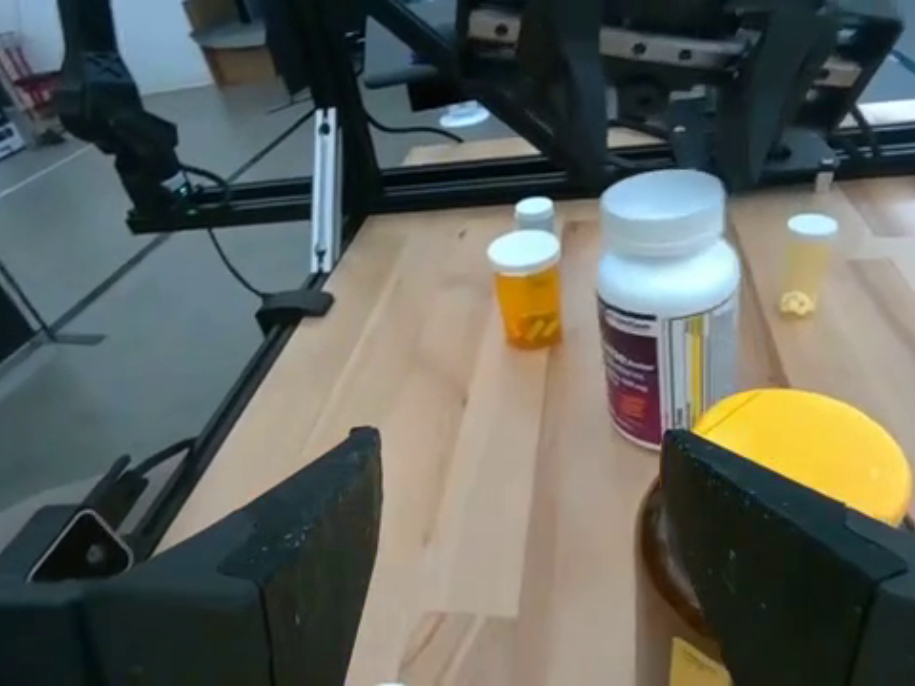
How broad is the white cap near (660, 206)?
About 0.050 metres, judging by the image.

please estimate depth for the purple label near (626, 330)
Approximately 0.283 metres.

So how far away from us is the yellow cap near (805, 435) in this picture?
That's 0.144 metres.

please estimate depth for the white cap near (660, 206)
Maybe 0.259 metres.

